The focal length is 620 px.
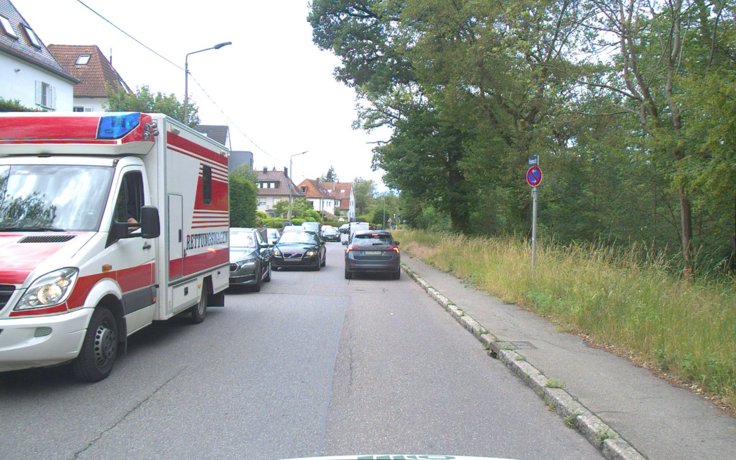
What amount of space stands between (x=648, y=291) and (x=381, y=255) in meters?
10.3

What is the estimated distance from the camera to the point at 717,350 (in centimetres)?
595

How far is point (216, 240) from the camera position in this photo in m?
10.2

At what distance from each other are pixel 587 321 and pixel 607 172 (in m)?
9.30

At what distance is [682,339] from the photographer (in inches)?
253

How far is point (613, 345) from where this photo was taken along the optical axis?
7893 millimetres

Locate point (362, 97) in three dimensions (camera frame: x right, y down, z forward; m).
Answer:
(-1.21, -13.44, 67.84)

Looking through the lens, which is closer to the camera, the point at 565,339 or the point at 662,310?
the point at 662,310

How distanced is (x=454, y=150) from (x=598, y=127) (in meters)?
15.1

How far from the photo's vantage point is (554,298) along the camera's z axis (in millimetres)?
10659

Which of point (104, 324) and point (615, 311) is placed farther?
point (615, 311)

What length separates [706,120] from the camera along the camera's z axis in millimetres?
11575

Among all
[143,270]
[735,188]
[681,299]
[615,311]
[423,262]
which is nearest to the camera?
[143,270]

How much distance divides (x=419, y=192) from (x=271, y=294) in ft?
72.2

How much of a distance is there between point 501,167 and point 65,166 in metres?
17.7

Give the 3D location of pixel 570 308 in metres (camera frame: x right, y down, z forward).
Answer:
(3.10, 1.23, 9.76)

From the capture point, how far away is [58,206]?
7534 millimetres

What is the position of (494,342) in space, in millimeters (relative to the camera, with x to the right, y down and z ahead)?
(1577, 1448, 8116)

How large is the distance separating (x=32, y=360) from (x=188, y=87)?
20309 mm

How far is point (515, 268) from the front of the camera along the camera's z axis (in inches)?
567

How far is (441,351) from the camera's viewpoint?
787cm

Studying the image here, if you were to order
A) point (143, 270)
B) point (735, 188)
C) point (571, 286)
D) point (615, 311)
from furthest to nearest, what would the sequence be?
1. point (735, 188)
2. point (571, 286)
3. point (615, 311)
4. point (143, 270)

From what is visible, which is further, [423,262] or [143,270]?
[423,262]
